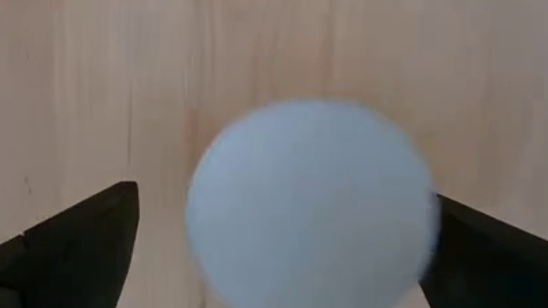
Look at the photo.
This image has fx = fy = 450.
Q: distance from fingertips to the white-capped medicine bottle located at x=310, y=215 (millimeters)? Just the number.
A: 29
